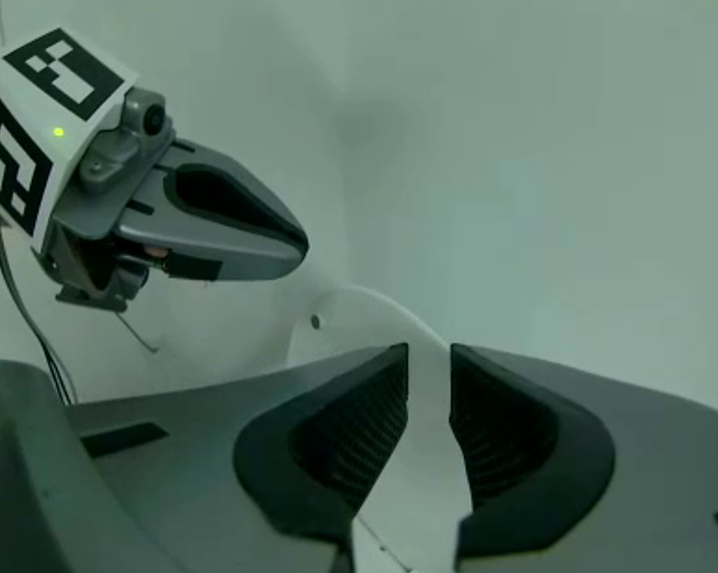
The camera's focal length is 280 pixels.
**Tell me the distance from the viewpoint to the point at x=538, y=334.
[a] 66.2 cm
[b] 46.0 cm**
b

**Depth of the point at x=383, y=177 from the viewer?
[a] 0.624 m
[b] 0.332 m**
a

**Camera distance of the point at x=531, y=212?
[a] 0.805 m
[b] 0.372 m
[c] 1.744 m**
b

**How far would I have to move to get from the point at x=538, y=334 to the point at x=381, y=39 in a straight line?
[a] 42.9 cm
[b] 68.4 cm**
b

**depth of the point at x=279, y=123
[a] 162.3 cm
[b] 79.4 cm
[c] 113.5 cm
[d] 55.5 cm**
d

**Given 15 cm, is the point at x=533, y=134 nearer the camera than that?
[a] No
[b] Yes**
a

